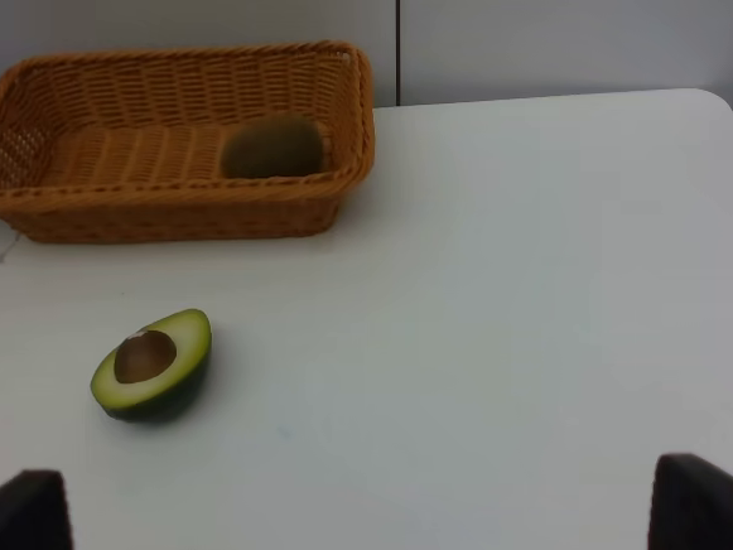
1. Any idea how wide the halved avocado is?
Approximately 5.3 cm.
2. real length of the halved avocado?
About 7.7 cm, I think.
